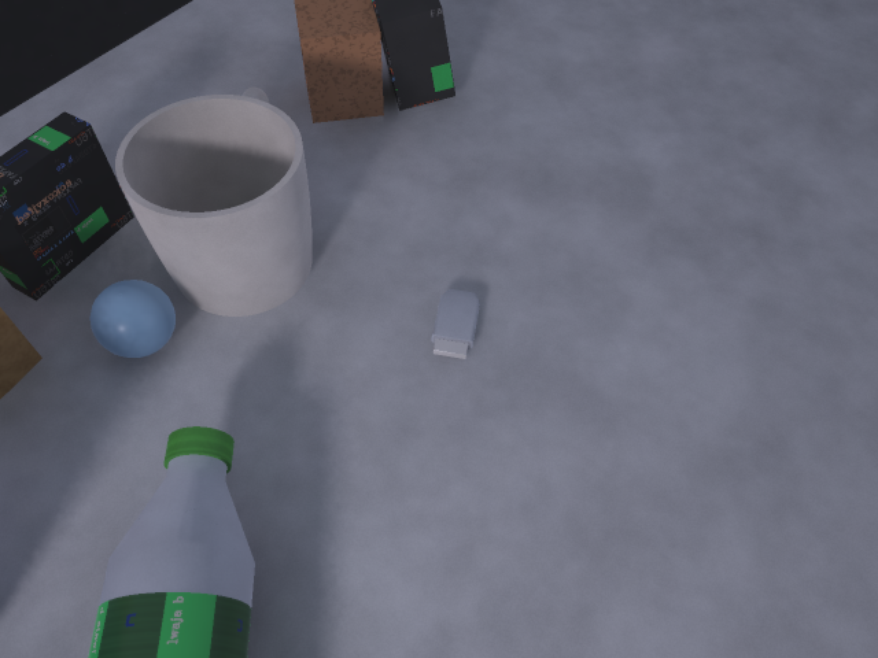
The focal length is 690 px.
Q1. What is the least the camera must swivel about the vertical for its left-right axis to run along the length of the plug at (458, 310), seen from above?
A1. 80 degrees.

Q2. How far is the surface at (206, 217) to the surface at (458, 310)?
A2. 14.9 cm.

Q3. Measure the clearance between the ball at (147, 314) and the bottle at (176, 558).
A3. 6.5 cm.

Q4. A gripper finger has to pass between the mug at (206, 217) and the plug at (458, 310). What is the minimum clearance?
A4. 8.3 cm.

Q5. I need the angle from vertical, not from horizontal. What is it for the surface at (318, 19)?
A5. 90 degrees.

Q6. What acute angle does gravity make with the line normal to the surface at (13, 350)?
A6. 90 degrees.

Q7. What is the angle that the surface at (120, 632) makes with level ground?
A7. 22 degrees.

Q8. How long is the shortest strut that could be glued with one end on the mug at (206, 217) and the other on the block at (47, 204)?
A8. 3.9 cm.

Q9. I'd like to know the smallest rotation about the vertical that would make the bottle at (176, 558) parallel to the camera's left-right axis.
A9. 86 degrees.

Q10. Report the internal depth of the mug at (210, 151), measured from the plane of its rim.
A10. 8.6 cm.

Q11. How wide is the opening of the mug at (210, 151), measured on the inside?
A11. 8.7 cm.

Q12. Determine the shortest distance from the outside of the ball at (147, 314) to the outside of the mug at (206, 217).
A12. 1.0 cm.

